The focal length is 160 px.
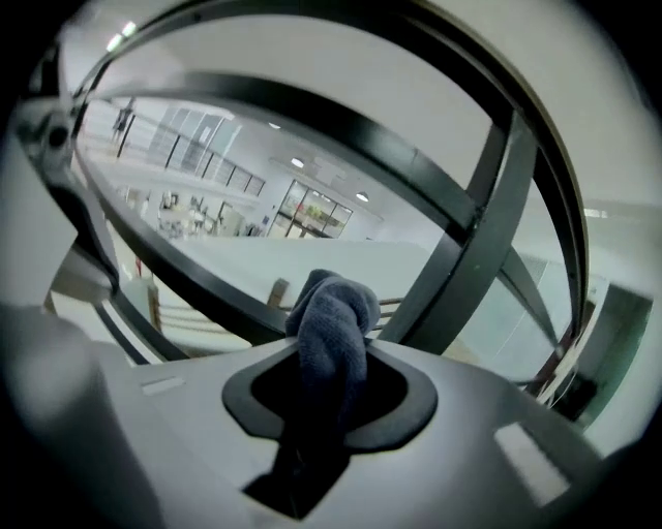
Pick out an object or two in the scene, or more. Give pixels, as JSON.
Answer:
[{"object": "cloth", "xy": [331, 327]}, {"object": "dark post", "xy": [486, 239]}, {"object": "handrail", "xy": [186, 271]}]

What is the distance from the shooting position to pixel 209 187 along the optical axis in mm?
3636

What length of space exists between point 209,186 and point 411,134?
18.135 ft

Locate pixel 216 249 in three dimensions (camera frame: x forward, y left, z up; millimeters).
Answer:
(1620, 1409, 150)

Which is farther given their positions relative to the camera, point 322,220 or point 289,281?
point 322,220

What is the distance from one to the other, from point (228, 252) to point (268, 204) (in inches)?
265.65

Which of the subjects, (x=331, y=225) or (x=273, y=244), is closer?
(x=273, y=244)

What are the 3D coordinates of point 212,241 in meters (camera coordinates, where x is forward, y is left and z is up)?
(1.603, 1.465, 0.251)

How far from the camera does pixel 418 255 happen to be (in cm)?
165.9

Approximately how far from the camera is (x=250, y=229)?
7290 mm

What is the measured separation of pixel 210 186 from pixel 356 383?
5.63m

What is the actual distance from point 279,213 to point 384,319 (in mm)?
7540

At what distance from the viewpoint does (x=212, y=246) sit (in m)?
1.61

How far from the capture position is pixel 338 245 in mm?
1618

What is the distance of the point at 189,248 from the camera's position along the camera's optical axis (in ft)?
5.32

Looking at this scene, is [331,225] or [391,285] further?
[331,225]

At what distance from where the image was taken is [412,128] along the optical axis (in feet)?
8.53

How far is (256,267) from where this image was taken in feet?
5.42
